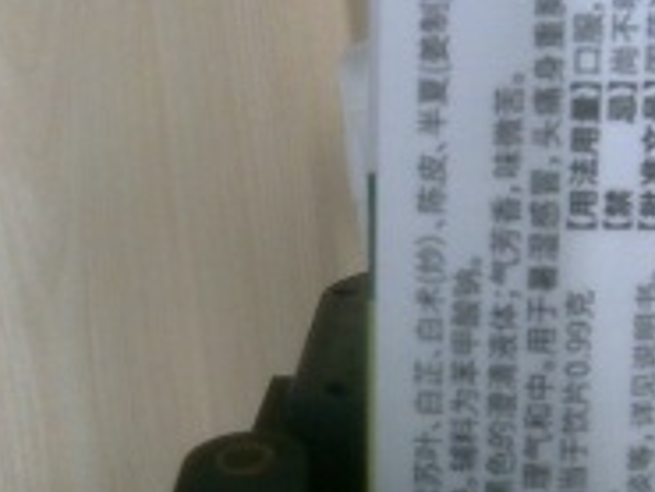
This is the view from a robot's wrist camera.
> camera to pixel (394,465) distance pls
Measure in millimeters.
65
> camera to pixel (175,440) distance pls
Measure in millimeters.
288
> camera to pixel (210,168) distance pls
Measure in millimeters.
288
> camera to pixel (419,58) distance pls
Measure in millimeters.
61
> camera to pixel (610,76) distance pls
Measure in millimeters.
60
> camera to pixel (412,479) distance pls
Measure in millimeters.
65
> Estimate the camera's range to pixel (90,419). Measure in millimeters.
290
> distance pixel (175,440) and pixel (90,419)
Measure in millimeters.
32
